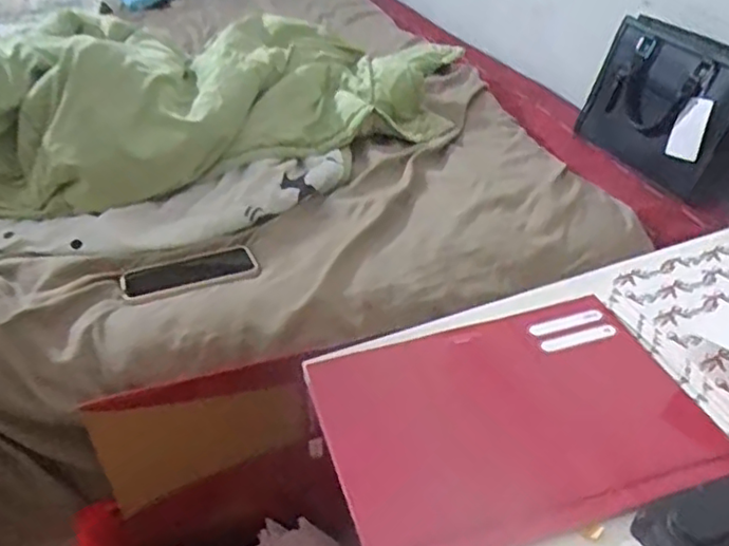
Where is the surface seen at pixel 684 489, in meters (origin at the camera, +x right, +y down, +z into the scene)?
(0.204, 0.138, 0.427)

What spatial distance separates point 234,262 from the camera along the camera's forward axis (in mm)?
883

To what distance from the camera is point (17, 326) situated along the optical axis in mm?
674

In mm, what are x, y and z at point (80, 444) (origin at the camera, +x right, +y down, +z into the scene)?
(-305, 184, 702)

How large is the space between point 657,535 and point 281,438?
457 mm

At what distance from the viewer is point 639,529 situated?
408mm

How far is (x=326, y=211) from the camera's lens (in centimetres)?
91.9

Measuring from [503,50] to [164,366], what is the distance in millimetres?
1062

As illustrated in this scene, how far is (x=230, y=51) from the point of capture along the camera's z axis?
103.1cm

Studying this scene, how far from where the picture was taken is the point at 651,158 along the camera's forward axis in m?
0.976

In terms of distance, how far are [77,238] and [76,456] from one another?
306mm

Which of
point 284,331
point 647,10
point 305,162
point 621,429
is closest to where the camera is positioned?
point 621,429

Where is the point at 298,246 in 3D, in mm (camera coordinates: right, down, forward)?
(-87, -35, 863)

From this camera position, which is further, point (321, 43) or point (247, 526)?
point (321, 43)

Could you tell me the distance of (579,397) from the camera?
52.3 cm

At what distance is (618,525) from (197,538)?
0.562m

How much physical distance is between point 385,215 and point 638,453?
18.50 inches

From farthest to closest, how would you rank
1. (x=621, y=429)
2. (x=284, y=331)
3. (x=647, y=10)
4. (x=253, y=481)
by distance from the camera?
(x=647, y=10), (x=253, y=481), (x=284, y=331), (x=621, y=429)

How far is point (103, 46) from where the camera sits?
946 millimetres

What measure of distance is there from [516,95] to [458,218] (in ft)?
1.613

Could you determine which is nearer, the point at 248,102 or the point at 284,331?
the point at 284,331

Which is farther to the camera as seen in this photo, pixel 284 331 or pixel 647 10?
pixel 647 10

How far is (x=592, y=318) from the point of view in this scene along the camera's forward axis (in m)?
0.563
